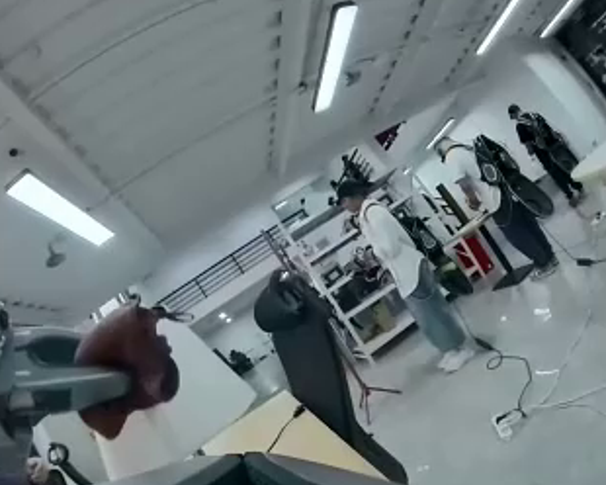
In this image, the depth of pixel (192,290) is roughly 415 cm.
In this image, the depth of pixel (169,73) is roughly 207 cm.
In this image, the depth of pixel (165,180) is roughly 309 cm.
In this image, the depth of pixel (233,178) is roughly 408 cm.
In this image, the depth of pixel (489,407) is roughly 139 cm.
